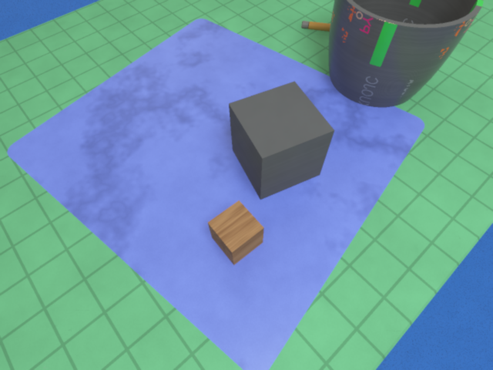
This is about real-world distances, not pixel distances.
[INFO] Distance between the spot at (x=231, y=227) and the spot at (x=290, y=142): 7.7 cm
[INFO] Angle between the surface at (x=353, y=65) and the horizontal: 84 deg
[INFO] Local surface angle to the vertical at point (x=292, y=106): 90 deg
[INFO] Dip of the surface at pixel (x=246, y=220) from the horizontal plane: 0 deg
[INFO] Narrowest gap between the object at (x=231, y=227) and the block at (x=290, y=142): 2.4 cm
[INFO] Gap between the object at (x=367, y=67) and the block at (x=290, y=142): 7.0 cm
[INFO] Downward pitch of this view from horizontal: 58 deg
